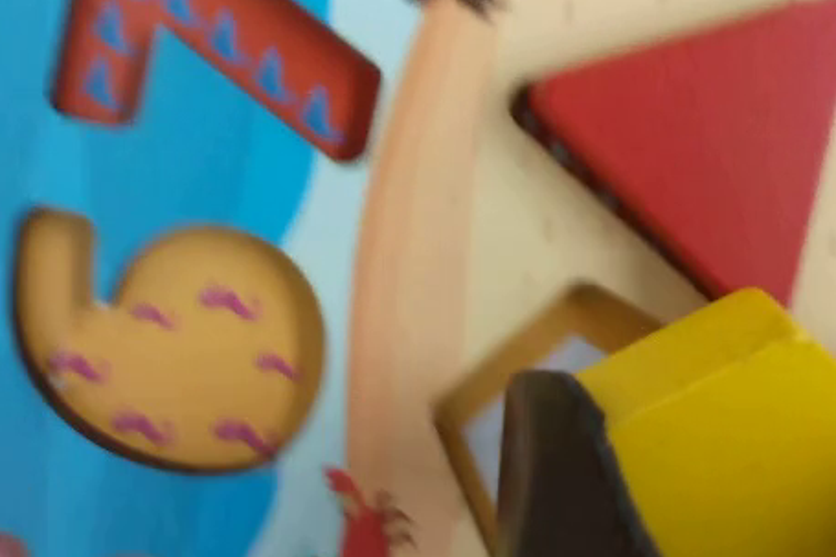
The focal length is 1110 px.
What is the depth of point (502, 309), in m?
0.13
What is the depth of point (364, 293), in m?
0.13
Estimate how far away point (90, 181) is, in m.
0.13
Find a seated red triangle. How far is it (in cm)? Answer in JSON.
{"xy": [702, 129], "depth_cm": 11.9}
